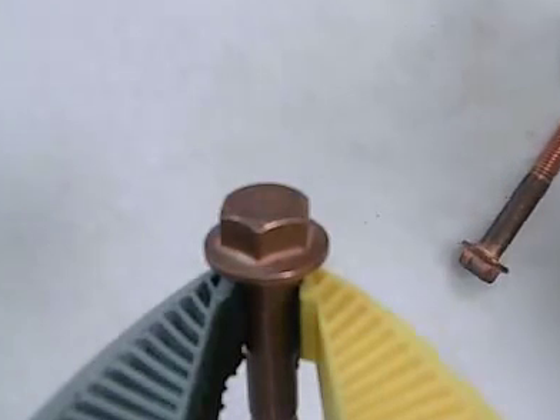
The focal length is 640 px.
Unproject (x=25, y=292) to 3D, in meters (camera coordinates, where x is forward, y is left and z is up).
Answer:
(0.281, 0.108, -0.035)

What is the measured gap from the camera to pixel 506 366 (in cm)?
25.5

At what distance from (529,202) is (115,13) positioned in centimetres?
18.1

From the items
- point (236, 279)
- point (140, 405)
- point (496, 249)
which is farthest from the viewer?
point (496, 249)

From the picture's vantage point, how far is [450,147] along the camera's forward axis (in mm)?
250

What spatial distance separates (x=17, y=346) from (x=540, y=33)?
0.819 feet

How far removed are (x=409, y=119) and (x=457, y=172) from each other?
2.8 cm

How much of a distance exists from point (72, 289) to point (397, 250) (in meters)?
0.14

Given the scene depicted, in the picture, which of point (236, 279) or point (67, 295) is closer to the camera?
point (236, 279)

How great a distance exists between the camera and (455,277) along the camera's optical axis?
25.5 cm

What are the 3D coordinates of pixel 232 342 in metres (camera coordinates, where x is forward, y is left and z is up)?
(0.114, 0.008, -0.023)

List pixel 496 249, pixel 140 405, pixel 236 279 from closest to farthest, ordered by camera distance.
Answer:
pixel 140 405 < pixel 236 279 < pixel 496 249

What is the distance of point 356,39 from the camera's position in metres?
0.25

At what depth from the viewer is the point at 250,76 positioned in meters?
0.26

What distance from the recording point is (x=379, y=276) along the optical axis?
0.26 metres

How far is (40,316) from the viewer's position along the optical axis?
28.1 centimetres

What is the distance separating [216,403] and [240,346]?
0.061 feet

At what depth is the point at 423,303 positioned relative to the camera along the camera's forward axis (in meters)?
0.26

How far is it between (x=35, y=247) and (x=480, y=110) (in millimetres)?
192

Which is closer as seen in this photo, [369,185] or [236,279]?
[236,279]

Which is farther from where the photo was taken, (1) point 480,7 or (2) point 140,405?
(1) point 480,7

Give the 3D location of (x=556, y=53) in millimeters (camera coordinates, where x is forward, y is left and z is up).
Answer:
(242, -106, 60)

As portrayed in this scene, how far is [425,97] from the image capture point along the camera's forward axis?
0.25 m
